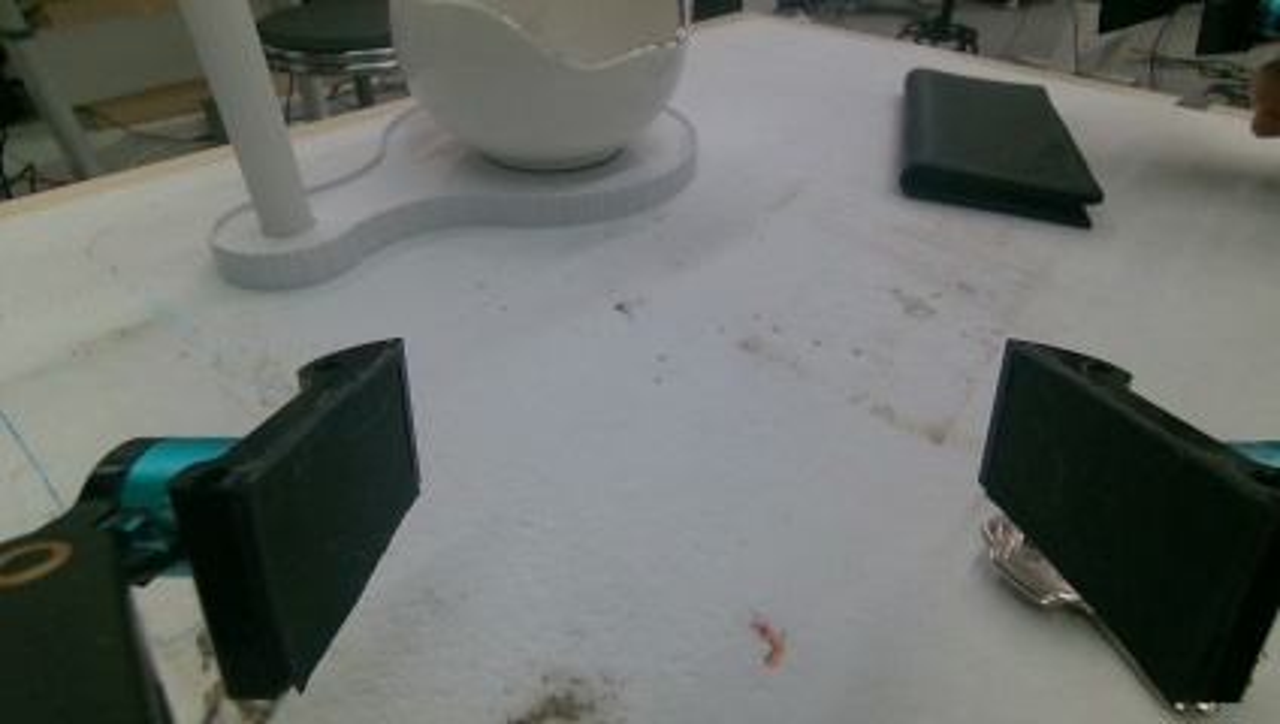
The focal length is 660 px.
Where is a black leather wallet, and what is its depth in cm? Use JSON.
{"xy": [994, 158], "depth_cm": 33.9}
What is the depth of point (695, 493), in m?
0.184
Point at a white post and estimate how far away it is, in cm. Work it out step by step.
Position in the image: (246, 104)
Edges: (225, 122), (276, 104)
Size in pixels = √((276 - 225)² + (122 - 104)²) = 54 px
Physical size ≈ 1.9 cm
Distance from the camera = focal length × physical size / size in pixels = 660 × 1.9 / 54 = 23.2 cm
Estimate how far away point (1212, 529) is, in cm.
6.5
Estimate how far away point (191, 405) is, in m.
0.202
